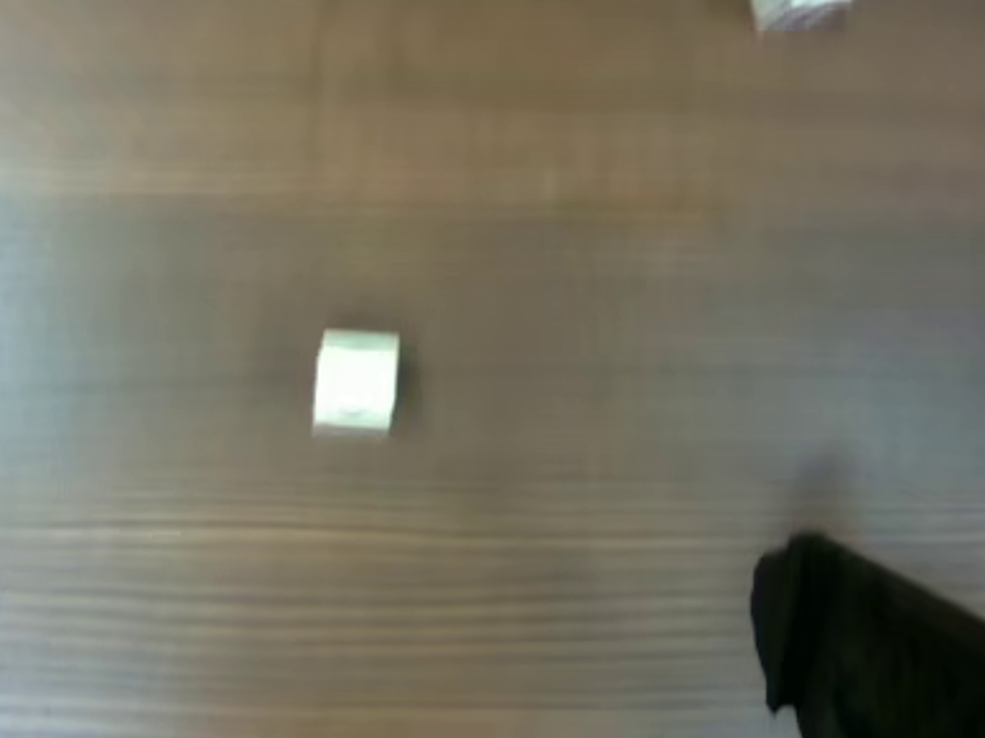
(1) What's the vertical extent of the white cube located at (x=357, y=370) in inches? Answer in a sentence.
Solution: As it sits, the white cube located at (x=357, y=370) is 1.1 inches tall.
